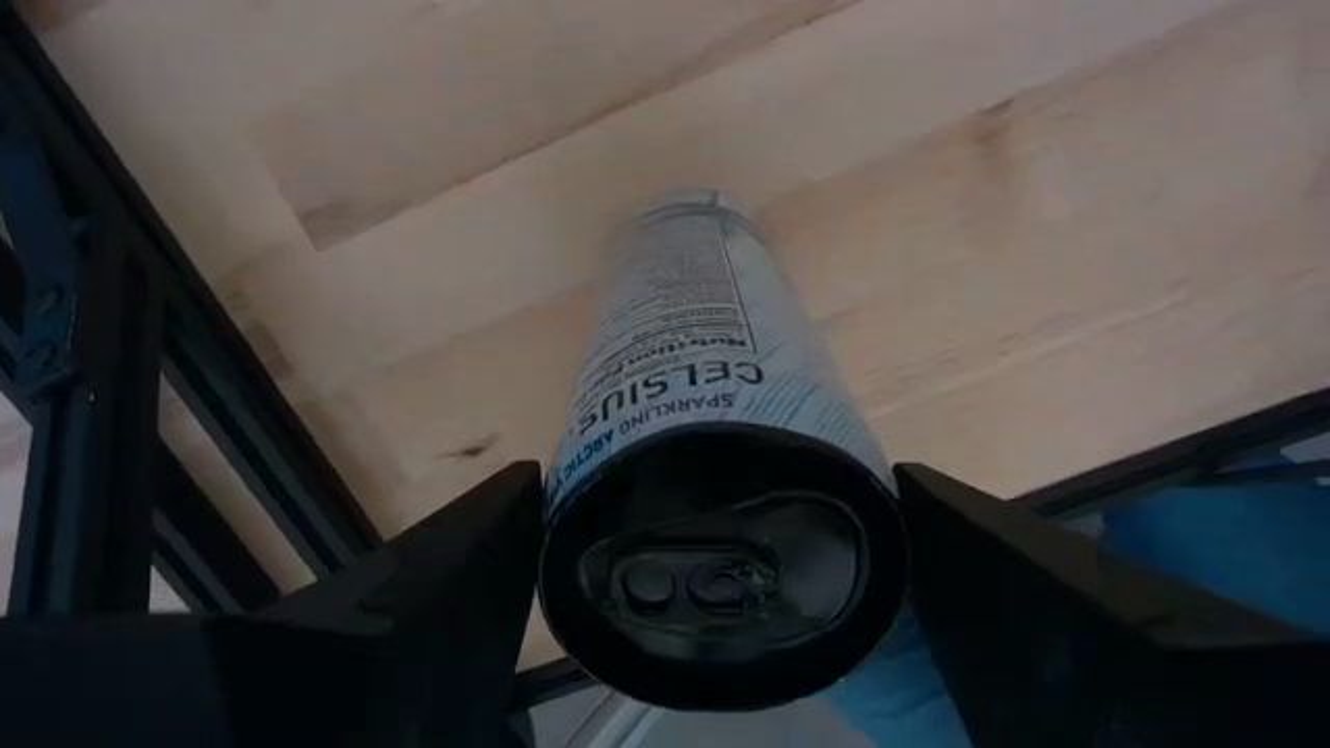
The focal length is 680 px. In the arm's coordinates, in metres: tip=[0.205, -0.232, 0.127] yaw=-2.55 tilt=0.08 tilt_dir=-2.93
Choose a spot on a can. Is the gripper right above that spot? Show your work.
Can: pixel (707, 458)
Where the gripper would land: (731, 497)
Offset right in the image ≈ -0.005 m
Offset up in the image ≈ 0.012 m
Image right, in the arm's axes = (cos(yaw), sin(yaw)) = (cos(-2.55), sin(-2.55)) = (-0.830, -0.558)
Image up, in the arm's axes = (-sin(yaw), cos(yaw)) = (0.558, -0.830)
Move = offset right × image right + offset up × image up = -0.005 × (-0.830, -0.558) + 0.012 × (0.558, -0.830) = (0.011, -0.007) m
New position = tip + move = (0.205, -0.232) + (0.011, -0.007) = (0.216, -0.239) m
Distance to move = √(0.011² + (-0.007)²) = 0.013 m
Lined up (within 0.02 m)? 0.013 < 0.02, so yes
